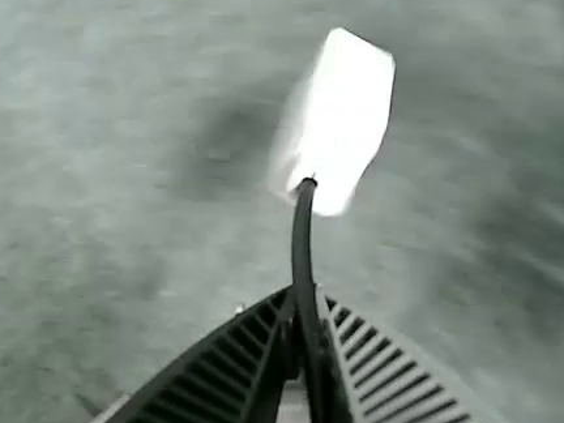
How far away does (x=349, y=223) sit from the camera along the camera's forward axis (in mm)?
239

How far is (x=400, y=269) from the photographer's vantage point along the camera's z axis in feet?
0.770

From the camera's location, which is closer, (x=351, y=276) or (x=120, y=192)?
(x=351, y=276)

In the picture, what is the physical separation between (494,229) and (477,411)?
0.145 meters

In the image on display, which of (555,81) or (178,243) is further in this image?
(178,243)

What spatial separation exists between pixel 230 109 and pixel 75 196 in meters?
0.084

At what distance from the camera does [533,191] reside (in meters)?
0.215

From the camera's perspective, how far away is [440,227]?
8.97 inches

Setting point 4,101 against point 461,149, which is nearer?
point 461,149

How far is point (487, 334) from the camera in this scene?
22.6cm

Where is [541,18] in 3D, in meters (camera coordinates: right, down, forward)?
(0.094, -0.070, 0.210)

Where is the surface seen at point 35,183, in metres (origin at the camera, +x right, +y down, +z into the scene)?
(-0.112, -0.013, 0.281)

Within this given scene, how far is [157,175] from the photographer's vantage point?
0.862ft

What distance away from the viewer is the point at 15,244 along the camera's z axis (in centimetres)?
28.8

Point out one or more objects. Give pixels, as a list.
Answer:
- small white block (337, 123)
- thin black cord (304, 235)

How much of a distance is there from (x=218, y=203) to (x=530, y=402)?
15.1cm

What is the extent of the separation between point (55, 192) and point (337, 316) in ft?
0.653

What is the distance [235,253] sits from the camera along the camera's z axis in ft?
0.839
